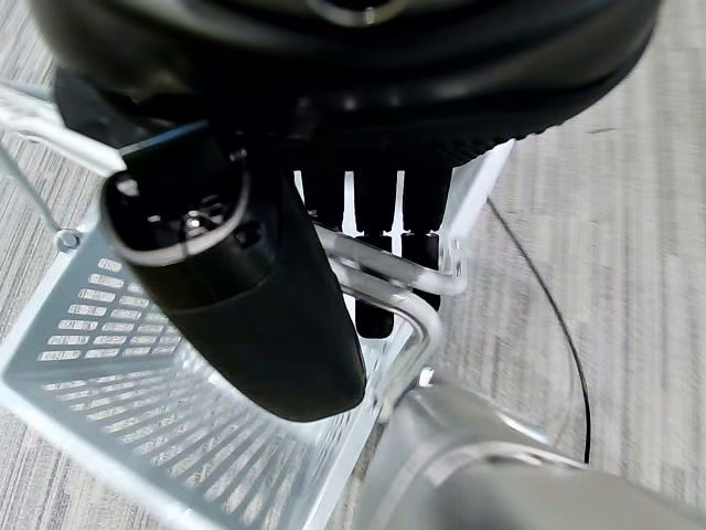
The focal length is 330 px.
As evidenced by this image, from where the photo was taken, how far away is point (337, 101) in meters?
0.055

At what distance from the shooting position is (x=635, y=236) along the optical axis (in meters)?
0.605

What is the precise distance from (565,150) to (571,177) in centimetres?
6.0

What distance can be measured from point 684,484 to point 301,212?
0.757 metres

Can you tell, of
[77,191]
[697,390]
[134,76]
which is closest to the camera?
[134,76]

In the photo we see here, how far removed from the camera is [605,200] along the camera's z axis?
629mm

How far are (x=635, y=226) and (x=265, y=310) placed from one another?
77.3 centimetres

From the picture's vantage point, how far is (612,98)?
0.678 m

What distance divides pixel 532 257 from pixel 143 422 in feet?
2.102

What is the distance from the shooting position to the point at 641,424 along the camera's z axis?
53.2 centimetres

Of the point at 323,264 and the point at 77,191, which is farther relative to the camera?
the point at 77,191

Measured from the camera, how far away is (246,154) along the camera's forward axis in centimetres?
5.8

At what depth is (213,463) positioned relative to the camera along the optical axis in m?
0.259

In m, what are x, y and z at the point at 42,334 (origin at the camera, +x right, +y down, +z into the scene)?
(-0.232, 0.043, 0.249)

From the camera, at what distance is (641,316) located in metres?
0.575

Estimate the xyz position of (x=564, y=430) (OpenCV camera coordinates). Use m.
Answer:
(0.348, 0.252, 0.548)

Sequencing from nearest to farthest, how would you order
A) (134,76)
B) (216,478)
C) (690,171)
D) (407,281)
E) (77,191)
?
(134,76) < (407,281) < (216,478) < (690,171) < (77,191)

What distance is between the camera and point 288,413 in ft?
0.279

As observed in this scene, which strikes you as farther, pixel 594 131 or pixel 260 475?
pixel 594 131

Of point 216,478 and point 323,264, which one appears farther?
point 216,478

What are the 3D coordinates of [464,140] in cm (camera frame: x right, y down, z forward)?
(2.2, -2.7, 6.6)

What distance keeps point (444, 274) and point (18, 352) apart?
0.307 meters

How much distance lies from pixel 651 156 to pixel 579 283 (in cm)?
29.3
